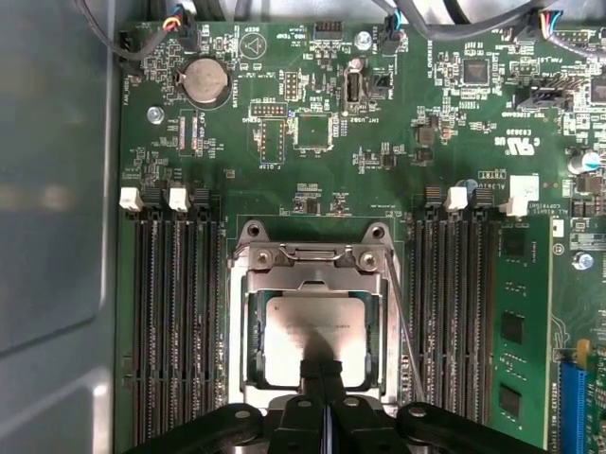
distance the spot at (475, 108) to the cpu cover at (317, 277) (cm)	10.5
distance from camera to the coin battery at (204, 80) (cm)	16.5
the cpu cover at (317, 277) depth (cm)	16.3
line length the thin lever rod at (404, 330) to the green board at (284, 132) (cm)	10.4
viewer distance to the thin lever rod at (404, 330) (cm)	16.7
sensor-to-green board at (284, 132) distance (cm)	17.1
